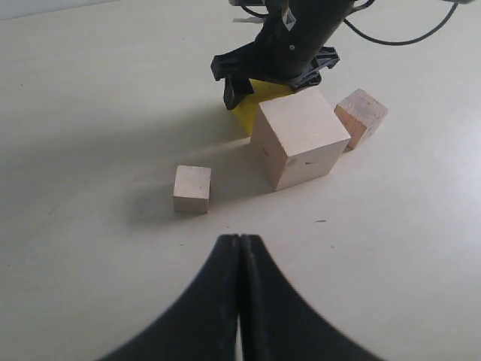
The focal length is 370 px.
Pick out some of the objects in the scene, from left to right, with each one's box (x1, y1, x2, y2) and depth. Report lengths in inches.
small wooden block: [174, 165, 211, 214]; 15.8 in
large wooden block: [251, 88, 350, 190]; 15.8 in
small wooden block: [334, 89, 389, 149]; 18.5 in

